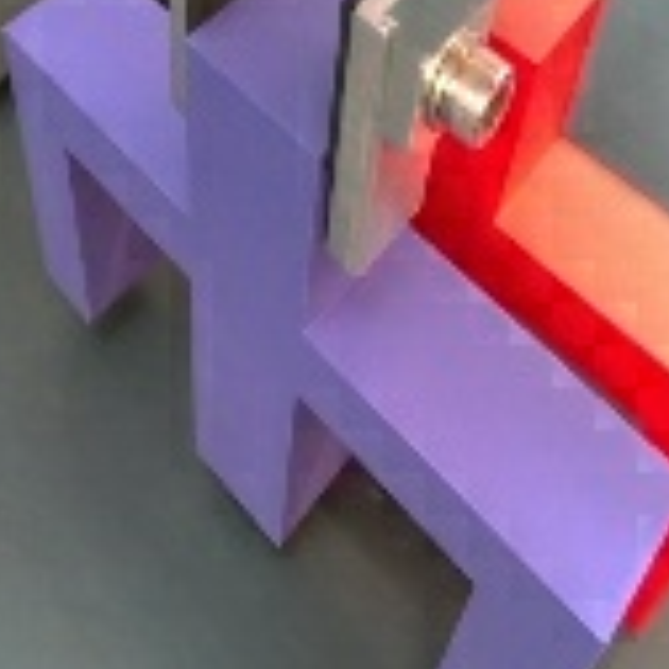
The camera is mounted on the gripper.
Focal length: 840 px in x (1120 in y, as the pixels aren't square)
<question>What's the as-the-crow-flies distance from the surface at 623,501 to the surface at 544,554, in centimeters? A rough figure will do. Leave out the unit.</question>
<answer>2</answer>
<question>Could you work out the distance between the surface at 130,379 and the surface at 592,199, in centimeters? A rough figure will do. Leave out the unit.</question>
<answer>13</answer>
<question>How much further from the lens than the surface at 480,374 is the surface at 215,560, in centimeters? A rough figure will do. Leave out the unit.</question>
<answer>5</answer>
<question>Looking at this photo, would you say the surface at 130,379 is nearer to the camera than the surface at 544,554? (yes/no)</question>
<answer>No</answer>
